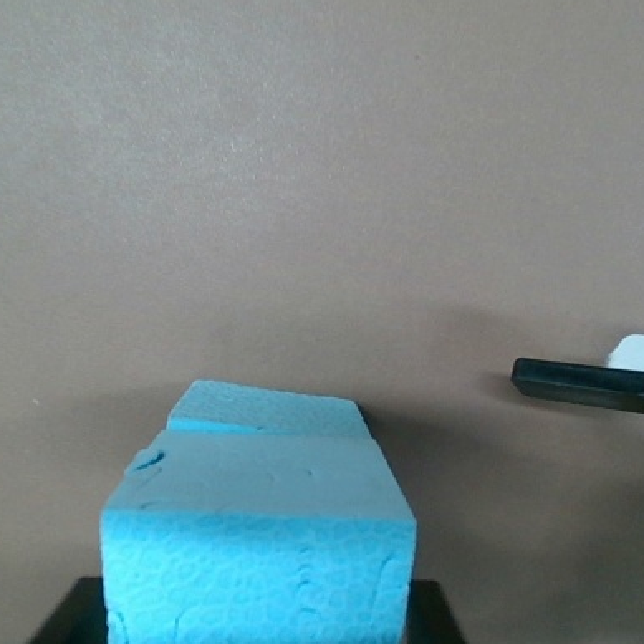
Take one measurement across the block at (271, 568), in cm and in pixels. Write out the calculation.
Actual size ≈ 5.7 cm
Opposite edges: (105, 568), (411, 568)
Size in the image = 411 - 105 = 306 px
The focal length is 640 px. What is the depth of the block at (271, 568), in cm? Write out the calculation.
Distance = focal length × actual size / size in the image = 640 × 5.7 / 306 = 11.9 cm
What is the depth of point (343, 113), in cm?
22.3
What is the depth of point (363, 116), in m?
0.22
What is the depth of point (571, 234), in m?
0.23
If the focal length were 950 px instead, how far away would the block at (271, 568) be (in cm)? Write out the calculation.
Distance = focal length × actual size / size in the image = 950 × 5.7 / 306 = 17.7 cm
